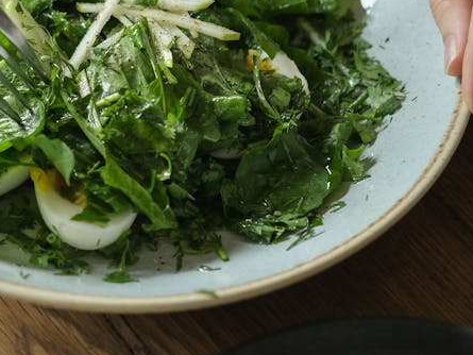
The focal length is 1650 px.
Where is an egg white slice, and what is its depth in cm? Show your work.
Position in the image: (70, 212)
Opposite edges: (32, 180), (116, 240)
Size in pixels = √((116 − 32)² + (240 − 180)²) = 103 px
Actual size ≈ 3.7 cm
Depth = focal length × actual size / size in pixels = 1650 × 3.7 / 103 = 59.3 cm
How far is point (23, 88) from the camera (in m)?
0.637
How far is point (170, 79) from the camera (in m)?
0.627
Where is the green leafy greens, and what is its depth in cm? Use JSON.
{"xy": [141, 80], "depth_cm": 63.0}
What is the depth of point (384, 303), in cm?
59.4
